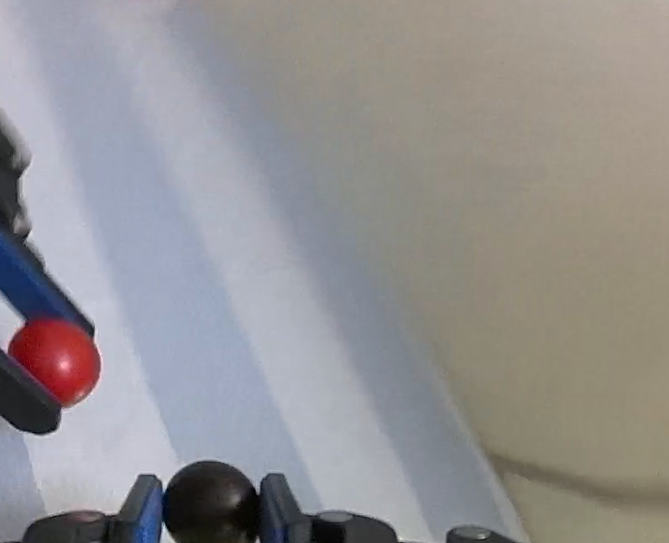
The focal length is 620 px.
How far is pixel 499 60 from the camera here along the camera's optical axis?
0.433 m

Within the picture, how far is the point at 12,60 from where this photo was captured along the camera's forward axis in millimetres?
409

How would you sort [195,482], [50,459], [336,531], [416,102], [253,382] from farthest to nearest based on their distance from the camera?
[416,102] → [253,382] → [50,459] → [195,482] → [336,531]

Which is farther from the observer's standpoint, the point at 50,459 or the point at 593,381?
the point at 593,381

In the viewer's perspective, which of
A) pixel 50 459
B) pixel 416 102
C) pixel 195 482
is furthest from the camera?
pixel 416 102

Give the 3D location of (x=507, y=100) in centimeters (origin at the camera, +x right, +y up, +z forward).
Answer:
(13.2, 12.7, 43.6)

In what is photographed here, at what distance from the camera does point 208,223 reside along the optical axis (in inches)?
16.02

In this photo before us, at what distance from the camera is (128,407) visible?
303 mm

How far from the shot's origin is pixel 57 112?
40.4 centimetres

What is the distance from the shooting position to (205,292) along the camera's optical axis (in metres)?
0.373

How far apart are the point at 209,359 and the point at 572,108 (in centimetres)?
29.8

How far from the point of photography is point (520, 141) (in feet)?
1.429

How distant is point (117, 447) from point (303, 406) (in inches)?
4.55

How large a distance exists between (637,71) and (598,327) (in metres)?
0.178

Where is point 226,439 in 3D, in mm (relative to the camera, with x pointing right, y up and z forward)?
(-58, -91, 322)

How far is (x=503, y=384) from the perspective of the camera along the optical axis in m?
0.480

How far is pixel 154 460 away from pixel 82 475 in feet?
0.129

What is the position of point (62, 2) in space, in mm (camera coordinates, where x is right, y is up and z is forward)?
(-235, 255, 487)

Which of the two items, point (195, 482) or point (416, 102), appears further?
point (416, 102)

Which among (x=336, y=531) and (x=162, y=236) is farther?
(x=162, y=236)

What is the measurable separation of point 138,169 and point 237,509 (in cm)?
33.2

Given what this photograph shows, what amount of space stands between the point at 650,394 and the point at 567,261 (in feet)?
0.365

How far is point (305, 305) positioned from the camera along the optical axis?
1.324ft
